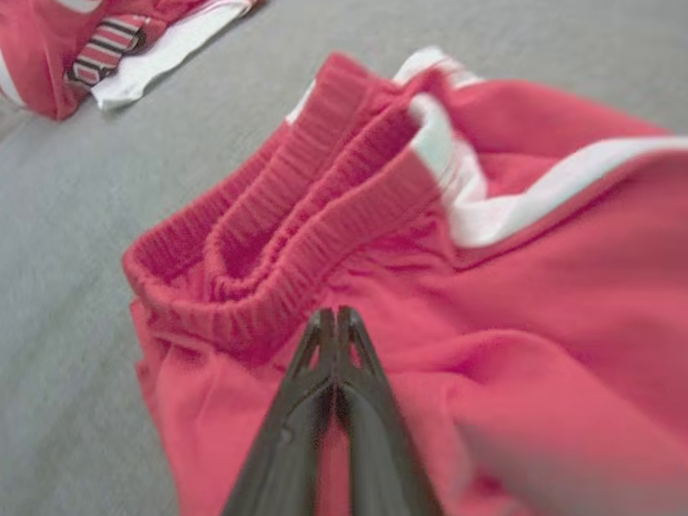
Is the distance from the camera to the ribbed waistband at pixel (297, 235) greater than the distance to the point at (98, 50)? nope
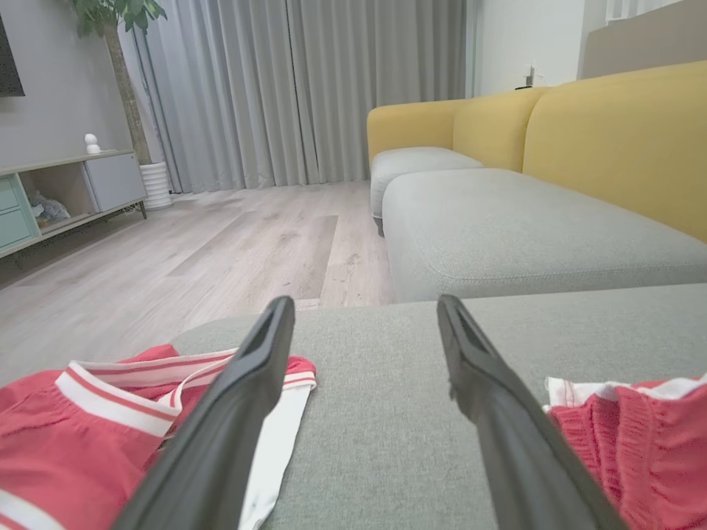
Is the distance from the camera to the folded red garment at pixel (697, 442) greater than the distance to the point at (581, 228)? nope
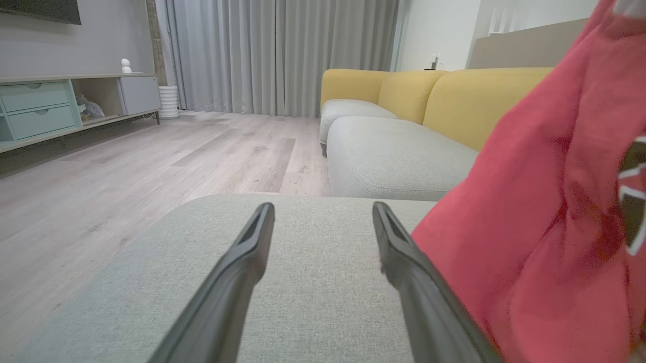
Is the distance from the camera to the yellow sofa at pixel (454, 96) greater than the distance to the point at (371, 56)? nope
